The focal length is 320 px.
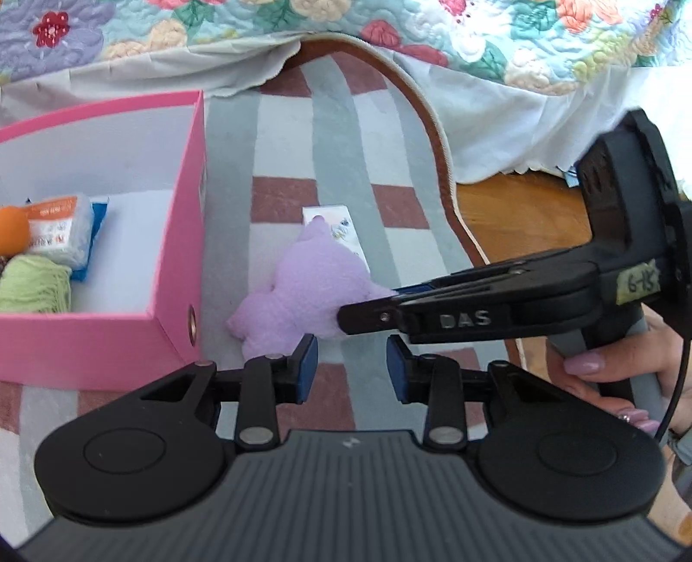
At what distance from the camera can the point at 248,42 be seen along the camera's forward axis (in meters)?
0.298

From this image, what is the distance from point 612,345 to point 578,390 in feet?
0.096

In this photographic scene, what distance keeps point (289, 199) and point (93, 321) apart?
0.243m

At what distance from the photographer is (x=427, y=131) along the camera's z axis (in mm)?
360

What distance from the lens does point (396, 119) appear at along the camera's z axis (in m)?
0.370

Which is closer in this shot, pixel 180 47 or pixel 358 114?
pixel 180 47

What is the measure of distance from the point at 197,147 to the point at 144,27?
228 mm

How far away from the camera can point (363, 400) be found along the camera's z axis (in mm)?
219

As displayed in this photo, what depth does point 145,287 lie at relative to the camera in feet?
0.728

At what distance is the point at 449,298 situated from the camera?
0.391ft

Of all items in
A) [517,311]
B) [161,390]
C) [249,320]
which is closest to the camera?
[161,390]

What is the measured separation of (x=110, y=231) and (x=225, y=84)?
0.234m

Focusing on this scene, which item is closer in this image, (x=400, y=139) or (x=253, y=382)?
(x=253, y=382)

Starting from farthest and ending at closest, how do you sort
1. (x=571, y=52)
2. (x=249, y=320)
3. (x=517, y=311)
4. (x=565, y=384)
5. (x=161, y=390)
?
(x=571, y=52) → (x=249, y=320) → (x=565, y=384) → (x=517, y=311) → (x=161, y=390)

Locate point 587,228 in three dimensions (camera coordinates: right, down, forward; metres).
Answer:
(0.445, -0.071, 0.481)

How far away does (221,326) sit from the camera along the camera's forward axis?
0.224 meters

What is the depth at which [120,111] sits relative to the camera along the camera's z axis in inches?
7.84

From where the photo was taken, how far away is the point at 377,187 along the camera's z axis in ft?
1.194

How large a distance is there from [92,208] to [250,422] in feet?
0.860

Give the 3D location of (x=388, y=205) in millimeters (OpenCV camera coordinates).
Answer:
(44, -67, 349)

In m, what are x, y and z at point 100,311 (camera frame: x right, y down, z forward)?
(-0.194, 0.035, 0.197)

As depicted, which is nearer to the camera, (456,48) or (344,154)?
(456,48)

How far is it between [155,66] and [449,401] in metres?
0.416
